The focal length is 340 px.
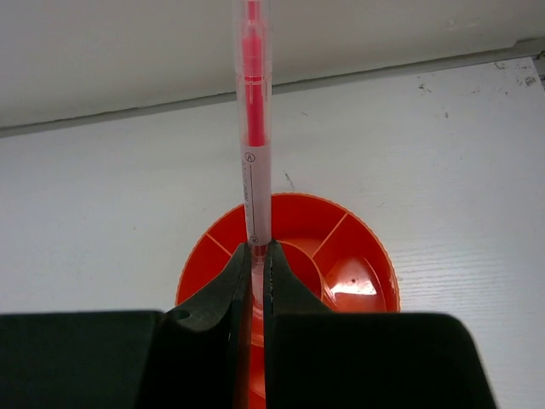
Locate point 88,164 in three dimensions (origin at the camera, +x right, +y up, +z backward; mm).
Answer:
(-246, 57, -442)

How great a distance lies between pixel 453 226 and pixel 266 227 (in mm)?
240

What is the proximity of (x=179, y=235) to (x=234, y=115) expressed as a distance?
0.531 feet

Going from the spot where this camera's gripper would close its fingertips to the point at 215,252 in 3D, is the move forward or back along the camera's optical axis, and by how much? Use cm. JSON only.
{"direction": "forward", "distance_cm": 9.8}

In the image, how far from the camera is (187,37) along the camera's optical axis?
0.372 metres

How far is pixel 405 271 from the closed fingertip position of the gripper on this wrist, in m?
0.194

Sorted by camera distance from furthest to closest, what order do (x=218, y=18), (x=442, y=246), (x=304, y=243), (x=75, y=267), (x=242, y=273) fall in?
1. (x=75, y=267)
2. (x=218, y=18)
3. (x=442, y=246)
4. (x=304, y=243)
5. (x=242, y=273)

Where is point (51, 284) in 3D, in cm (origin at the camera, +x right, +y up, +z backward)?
(-25.3, -8.8, -37.8)

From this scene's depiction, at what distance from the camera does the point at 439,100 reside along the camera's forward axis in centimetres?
35.7

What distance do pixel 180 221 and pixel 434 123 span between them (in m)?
0.290

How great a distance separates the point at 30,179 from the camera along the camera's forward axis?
457 millimetres

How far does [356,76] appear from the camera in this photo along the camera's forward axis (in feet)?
1.330

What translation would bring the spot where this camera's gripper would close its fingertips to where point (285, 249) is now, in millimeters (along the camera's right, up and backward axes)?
(12, -7, -57)

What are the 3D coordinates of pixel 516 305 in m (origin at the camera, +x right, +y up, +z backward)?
(0.194, -0.079, -0.266)

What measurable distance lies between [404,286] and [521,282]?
3.61 inches

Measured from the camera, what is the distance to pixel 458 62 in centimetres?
38.8

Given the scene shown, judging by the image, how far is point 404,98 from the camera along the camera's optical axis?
1.209 ft

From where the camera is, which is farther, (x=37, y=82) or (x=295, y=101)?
(x=37, y=82)

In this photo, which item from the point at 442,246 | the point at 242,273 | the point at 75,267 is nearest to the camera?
the point at 242,273

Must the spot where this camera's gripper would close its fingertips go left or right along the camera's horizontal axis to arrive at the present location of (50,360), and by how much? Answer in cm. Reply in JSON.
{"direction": "left", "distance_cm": 1.6}

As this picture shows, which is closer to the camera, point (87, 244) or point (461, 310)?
point (461, 310)

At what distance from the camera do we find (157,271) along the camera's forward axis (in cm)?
35.3

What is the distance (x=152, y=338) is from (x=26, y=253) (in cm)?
47.3

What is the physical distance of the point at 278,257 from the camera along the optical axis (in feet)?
0.396

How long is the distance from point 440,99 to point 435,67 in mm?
58

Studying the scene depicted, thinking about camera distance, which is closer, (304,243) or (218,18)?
(304,243)

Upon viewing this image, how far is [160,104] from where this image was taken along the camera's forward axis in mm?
461
